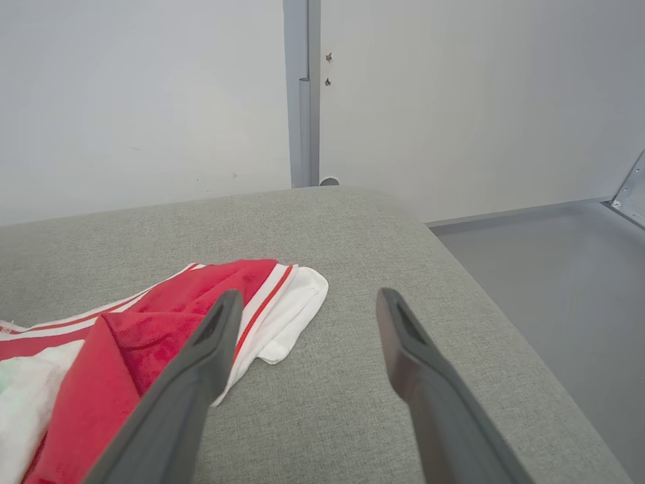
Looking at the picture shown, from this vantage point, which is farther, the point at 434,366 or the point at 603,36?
the point at 603,36

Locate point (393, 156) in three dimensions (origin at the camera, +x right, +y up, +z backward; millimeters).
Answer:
(151, 182, -745)

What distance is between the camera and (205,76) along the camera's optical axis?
1.631 ft

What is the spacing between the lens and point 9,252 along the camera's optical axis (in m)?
0.318

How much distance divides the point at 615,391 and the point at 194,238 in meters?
0.814

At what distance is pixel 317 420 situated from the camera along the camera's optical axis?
0.204 metres

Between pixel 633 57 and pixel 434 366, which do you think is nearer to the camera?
pixel 434 366

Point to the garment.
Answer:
(141, 336)

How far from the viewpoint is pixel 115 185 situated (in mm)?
540

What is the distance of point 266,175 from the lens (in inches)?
24.05

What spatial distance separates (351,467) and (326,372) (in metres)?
0.062

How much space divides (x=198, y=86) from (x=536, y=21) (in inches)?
24.94

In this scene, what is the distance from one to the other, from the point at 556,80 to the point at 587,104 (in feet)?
0.443

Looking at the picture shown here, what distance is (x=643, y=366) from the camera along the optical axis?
0.682 m

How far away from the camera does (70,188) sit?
52.1 cm

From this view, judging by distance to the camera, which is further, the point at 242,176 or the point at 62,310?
the point at 242,176

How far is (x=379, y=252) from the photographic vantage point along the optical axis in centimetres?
35.2

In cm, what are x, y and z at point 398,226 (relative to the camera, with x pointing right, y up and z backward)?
(9.0, 1.8, -40.3)
